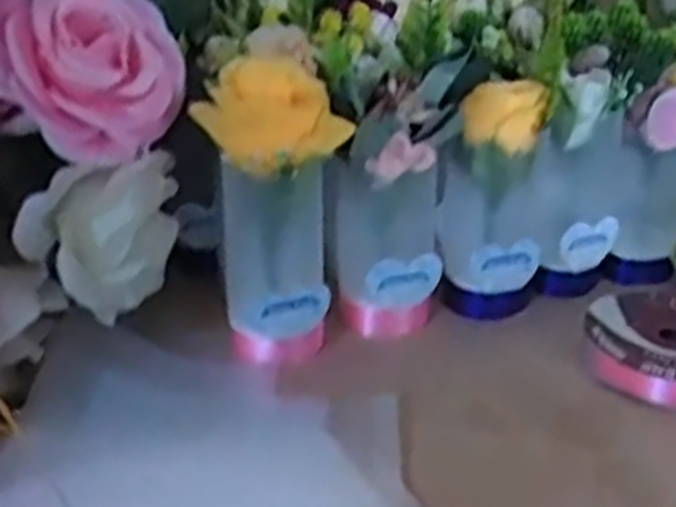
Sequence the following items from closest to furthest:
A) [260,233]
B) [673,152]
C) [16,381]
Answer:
[16,381] < [260,233] < [673,152]

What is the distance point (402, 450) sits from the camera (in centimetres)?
43.3

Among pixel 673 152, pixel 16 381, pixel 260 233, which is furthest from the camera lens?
pixel 673 152

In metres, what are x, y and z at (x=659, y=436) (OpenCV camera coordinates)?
(0.156, 0.088, 0.459)

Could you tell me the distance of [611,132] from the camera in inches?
22.32

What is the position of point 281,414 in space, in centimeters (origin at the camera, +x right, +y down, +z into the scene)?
(-2.8, 7.8, 46.7)

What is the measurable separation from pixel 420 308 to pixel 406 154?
0.337 ft

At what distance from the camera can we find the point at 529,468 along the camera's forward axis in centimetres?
42.7

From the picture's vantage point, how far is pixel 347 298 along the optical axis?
54.1 cm

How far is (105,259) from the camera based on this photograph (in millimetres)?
457

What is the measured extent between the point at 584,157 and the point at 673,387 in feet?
0.529

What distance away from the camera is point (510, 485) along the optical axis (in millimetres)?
414

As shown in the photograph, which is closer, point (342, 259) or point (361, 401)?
point (361, 401)

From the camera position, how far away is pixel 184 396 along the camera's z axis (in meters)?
0.481

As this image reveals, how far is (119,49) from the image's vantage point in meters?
0.459

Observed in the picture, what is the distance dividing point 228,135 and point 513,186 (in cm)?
17.4

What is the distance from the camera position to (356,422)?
0.455 meters

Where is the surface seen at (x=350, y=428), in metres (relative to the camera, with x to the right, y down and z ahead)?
(0.006, 0.082, 0.451)

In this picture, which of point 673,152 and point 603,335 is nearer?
point 603,335

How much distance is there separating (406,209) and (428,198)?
0.018 metres

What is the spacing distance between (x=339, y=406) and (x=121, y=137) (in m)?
0.166

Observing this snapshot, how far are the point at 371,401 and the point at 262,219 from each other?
10.5 centimetres

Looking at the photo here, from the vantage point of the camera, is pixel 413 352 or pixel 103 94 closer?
pixel 103 94
